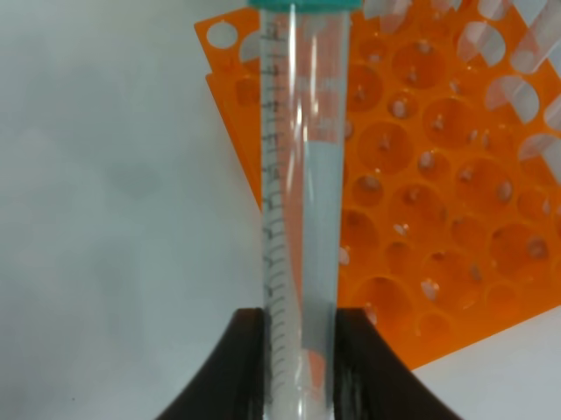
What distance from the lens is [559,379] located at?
29.4 centimetres

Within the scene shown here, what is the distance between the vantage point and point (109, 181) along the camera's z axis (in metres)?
0.316

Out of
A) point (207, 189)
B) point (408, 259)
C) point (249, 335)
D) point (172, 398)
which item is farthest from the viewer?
point (207, 189)

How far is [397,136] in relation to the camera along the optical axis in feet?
0.899

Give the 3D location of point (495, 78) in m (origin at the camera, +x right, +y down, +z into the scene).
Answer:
(0.118, -0.074, 0.291)

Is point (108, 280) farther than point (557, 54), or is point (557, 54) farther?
point (557, 54)

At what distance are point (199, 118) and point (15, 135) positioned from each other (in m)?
0.110

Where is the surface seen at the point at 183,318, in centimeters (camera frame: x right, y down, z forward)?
(-5.3, 5.8, 29.4)

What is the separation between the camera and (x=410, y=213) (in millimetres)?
269

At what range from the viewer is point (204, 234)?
30.9cm

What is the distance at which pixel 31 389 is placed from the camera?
0.919 feet

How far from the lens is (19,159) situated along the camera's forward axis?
31.8 cm

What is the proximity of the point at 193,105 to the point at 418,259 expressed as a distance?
0.170 metres

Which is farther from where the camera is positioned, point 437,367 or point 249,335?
point 437,367

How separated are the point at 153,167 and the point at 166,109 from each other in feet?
0.129

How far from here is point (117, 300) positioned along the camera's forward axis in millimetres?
296

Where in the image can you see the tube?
(302, 174)

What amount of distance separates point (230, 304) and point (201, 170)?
8.4 cm
